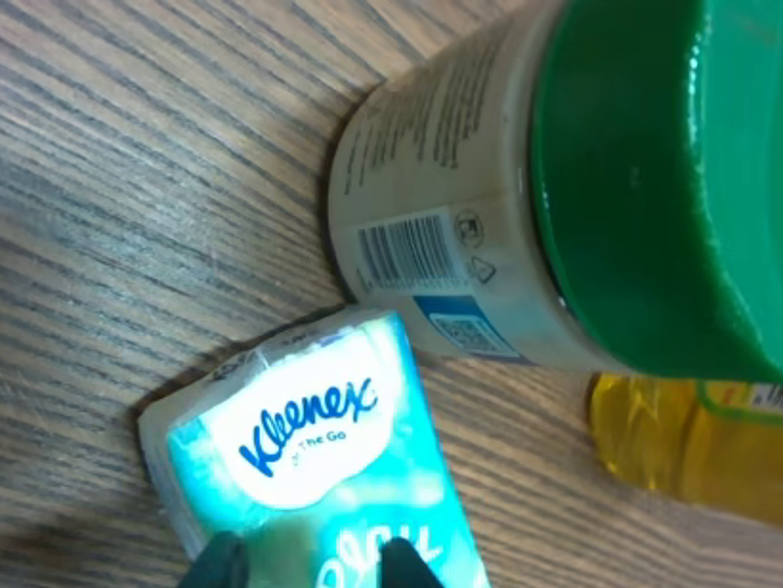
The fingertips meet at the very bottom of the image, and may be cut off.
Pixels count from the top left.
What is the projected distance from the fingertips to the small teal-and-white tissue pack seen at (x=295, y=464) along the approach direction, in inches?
around 0.6 in

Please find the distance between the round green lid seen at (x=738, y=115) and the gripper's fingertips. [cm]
around 8.0 cm

